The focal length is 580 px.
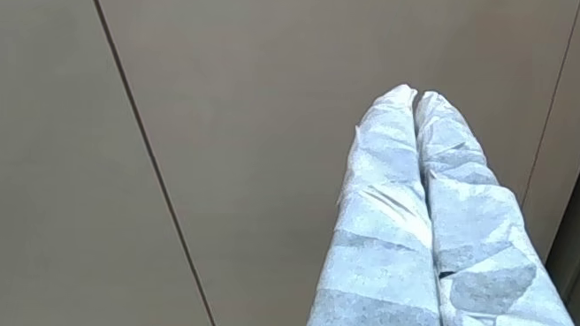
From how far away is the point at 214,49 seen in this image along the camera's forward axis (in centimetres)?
59.9

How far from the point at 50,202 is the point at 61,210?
0.019 m

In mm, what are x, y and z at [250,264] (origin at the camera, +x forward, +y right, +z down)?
(885, -58, 154)

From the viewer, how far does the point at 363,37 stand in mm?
586

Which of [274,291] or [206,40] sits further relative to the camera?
[274,291]

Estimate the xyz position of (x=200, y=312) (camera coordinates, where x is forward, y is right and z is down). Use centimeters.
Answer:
(98.3, -14.7, 24.8)

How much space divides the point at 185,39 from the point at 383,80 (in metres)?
0.214

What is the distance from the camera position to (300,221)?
2.657ft

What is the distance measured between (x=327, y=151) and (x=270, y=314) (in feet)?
1.321

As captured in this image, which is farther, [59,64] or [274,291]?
[274,291]

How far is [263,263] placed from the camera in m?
0.885

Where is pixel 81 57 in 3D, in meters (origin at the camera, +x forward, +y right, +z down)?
(0.608, -0.211, -0.108)

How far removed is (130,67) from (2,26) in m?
0.121

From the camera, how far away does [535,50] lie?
0.595 metres

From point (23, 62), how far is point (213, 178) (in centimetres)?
24.9

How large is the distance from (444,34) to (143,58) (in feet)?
1.029

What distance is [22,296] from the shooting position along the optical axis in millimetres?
935

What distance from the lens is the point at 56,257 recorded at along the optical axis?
86.5cm

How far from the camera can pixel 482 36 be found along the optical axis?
0.582m

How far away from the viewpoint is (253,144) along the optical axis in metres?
0.700

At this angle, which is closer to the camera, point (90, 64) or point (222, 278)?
point (90, 64)
